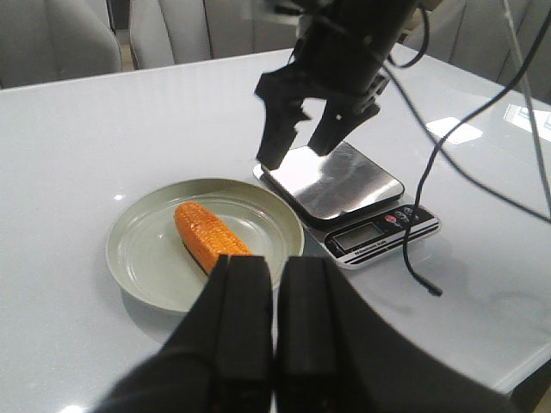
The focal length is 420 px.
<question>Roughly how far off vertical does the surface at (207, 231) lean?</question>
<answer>82 degrees</answer>
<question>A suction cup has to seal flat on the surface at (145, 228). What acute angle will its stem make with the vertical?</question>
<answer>19 degrees</answer>
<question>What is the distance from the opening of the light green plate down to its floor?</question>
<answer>0.02 meters</answer>
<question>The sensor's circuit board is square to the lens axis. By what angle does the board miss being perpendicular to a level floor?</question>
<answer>38 degrees</answer>
